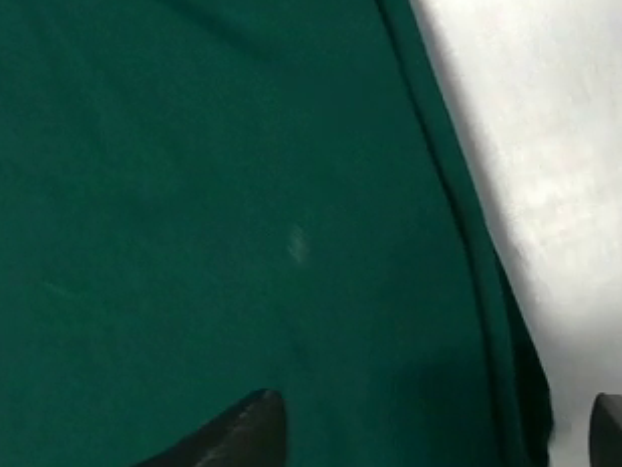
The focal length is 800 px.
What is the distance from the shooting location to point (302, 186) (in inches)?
7.80

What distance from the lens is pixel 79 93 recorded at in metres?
0.226

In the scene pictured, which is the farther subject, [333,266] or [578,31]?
[333,266]

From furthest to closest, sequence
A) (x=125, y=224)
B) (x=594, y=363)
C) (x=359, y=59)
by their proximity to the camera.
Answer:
(x=125, y=224) → (x=359, y=59) → (x=594, y=363)

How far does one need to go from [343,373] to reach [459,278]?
38mm

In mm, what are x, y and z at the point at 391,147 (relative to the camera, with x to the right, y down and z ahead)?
(19, -20, 188)

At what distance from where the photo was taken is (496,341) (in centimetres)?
17.8

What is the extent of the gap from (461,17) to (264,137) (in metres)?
0.056

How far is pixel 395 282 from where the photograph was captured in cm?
18.9

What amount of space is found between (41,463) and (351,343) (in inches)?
4.05

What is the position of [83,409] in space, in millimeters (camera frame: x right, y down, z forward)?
(-62, 49, 228)

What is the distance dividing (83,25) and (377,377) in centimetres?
12.1

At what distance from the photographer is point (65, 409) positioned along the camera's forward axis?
0.230 m

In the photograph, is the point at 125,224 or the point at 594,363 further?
the point at 125,224

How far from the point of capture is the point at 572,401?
0.173 meters

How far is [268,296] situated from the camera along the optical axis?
202mm

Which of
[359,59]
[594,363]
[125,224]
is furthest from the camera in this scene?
[125,224]

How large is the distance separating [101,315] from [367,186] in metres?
0.084

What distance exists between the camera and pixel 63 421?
0.757ft

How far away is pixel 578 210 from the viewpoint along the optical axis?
0.569 ft

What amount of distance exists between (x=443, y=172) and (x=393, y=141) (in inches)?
0.55

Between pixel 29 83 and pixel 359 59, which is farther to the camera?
pixel 29 83

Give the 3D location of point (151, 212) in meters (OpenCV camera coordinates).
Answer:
(-0.040, -0.005, 0.217)
